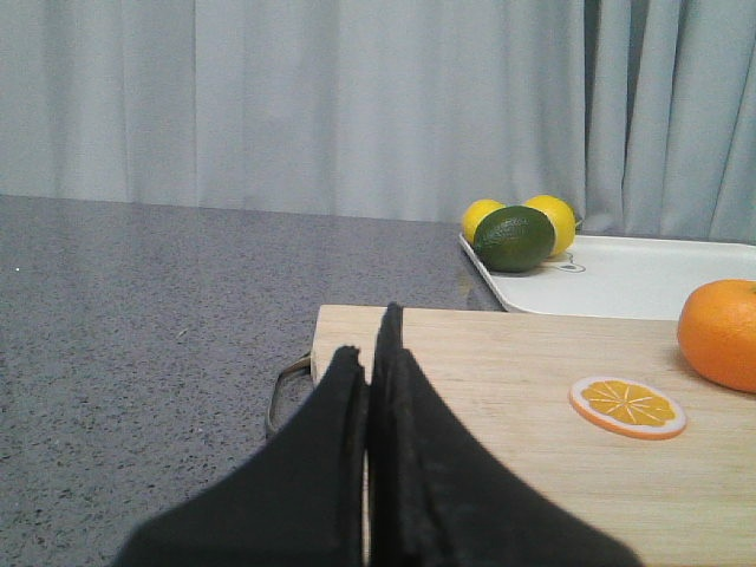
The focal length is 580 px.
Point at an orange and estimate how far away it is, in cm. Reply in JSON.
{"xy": [717, 318], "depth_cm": 33.8}
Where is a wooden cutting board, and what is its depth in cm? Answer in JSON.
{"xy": [676, 496], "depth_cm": 24.8}
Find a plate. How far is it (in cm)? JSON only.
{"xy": [607, 277], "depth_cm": 59.2}
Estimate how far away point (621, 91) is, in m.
0.754
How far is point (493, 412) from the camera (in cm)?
30.2
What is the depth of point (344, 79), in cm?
73.8
